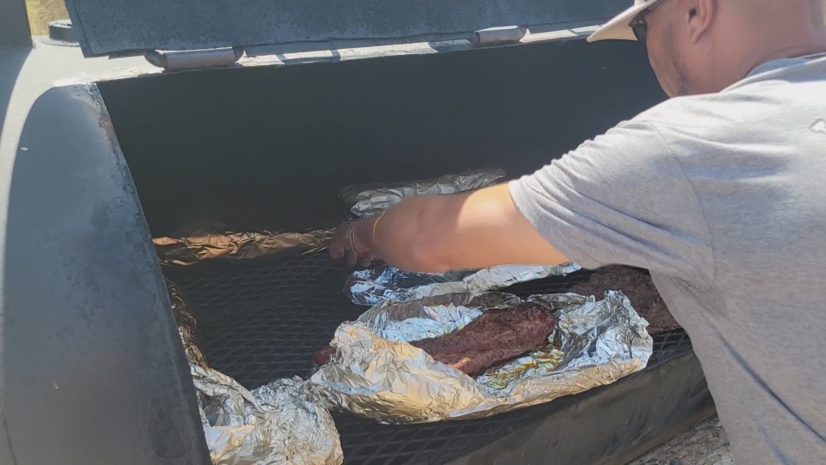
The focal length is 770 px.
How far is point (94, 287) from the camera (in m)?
0.795
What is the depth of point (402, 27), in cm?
112.5
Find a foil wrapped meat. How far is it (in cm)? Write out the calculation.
Pixel: (503, 385)
Edge pixels: (312, 376), (649, 338)
Size in the image = √((649 - 312)² + (376 - 338)²) = 339 px
True size ≈ 52.1 cm
Distance = focal length · true size / size in the image = 770 · 52.1 / 339 = 118.3 cm
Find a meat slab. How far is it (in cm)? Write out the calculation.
Pixel: (485, 338)
Edge pixels: (317, 363), (555, 325)
Size in the image = √((555 - 317)² + (363 - 325)²) = 241 px
True size ≈ 38.8 cm
Distance = focal length · true size / size in the image = 770 · 38.8 / 241 = 124.0 cm
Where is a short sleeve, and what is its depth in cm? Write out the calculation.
Pixel: (620, 205)
Edge pixels: (513, 180), (710, 238)
Size in the image = √((710 - 513)² + (238 - 180)²) = 205 px
True size ≈ 23.6 cm
Distance = focal length · true size / size in the image = 770 · 23.6 / 205 = 88.6 cm
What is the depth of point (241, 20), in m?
1.018
